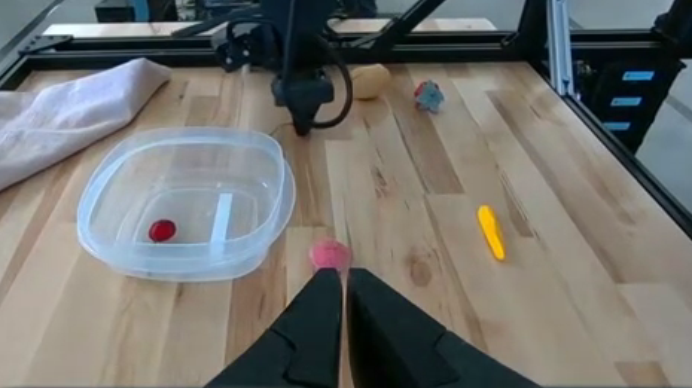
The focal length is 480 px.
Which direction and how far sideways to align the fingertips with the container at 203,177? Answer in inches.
4.7 left
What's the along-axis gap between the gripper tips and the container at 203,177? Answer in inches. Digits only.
15.0
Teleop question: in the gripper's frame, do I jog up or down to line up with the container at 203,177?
down
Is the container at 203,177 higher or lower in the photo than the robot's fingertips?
higher
